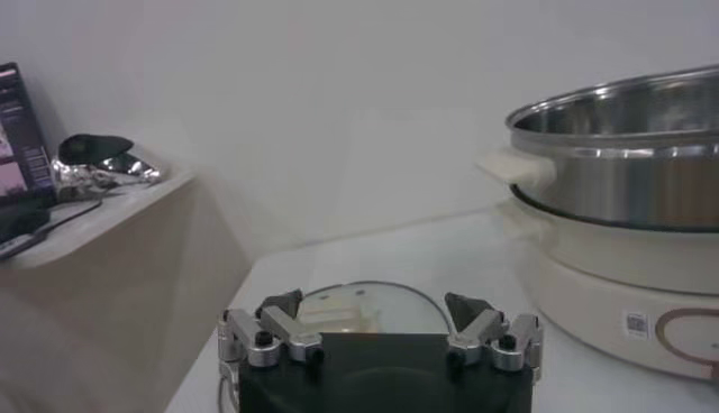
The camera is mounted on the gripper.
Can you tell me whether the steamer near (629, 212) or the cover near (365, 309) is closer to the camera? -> The steamer.
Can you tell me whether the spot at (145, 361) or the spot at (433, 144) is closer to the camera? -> The spot at (433, 144).
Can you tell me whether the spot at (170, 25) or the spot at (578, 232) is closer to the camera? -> The spot at (578, 232).
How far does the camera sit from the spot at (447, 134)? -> 26.6 in.
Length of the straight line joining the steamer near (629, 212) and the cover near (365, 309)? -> 13.1 in.
